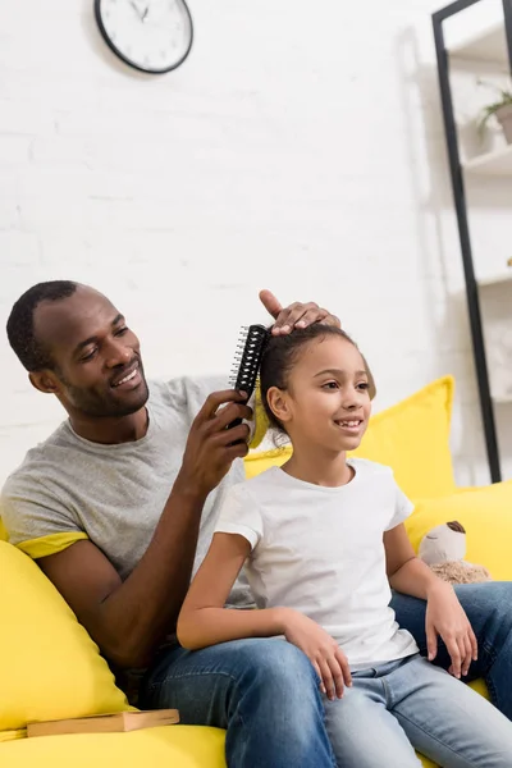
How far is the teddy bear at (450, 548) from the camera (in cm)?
164.4
